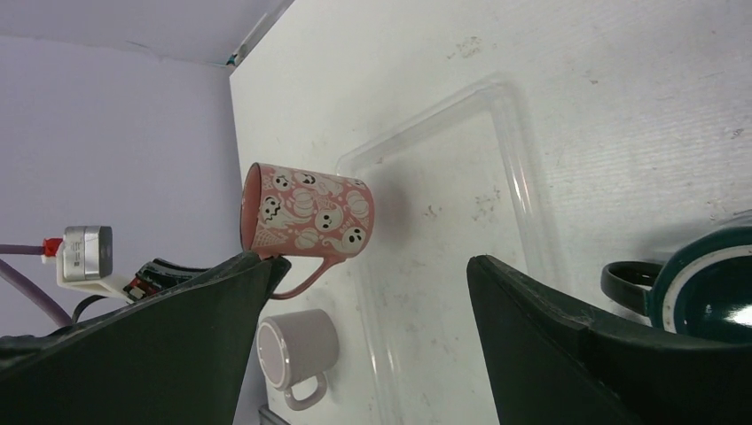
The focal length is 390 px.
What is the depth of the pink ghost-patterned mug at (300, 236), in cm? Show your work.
True size ≈ 12.2 cm
Edges: (240, 226), (364, 247)
Apparent size = √((364 - 240)² + (247 - 226)²) = 126 px
Depth = focal length · true size / apparent size = 390 · 12.2 / 126 = 37.8 cm
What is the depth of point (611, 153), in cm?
26.1
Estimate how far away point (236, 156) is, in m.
0.847
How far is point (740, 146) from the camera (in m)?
0.211
